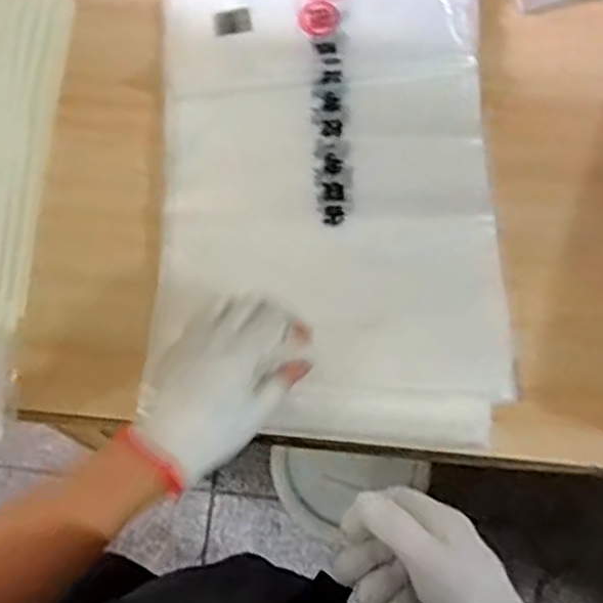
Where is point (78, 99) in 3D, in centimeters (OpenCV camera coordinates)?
(-22.2, -20.0, 70.0)

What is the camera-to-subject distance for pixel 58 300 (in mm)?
626

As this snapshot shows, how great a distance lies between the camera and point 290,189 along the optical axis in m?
0.646

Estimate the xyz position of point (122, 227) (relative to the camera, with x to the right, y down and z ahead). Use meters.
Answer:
(-0.163, -0.067, 0.646)

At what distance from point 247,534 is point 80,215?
34.09 inches

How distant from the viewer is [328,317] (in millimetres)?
611

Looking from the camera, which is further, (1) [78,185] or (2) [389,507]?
(1) [78,185]

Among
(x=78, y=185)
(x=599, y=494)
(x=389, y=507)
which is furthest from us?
(x=599, y=494)

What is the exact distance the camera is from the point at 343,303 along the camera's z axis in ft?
2.014

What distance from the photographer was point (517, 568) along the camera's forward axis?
1333 millimetres

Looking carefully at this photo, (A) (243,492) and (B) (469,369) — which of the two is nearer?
(B) (469,369)

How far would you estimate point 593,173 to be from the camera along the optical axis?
65.3cm

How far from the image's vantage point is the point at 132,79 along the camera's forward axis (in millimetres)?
710

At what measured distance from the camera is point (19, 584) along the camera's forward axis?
1.384 ft

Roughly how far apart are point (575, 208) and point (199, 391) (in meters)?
0.379

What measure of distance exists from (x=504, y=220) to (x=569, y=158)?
0.090 meters

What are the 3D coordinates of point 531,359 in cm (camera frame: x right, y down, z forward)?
(19.4, 4.9, 61.3)

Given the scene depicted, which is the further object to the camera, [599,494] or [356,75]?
[599,494]

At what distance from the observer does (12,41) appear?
1.921 ft

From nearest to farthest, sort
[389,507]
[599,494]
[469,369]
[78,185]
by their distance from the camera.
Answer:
[389,507]
[469,369]
[78,185]
[599,494]

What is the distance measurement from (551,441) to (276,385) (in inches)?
9.16

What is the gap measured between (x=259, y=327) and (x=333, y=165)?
0.212 metres

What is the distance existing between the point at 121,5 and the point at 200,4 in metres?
0.084
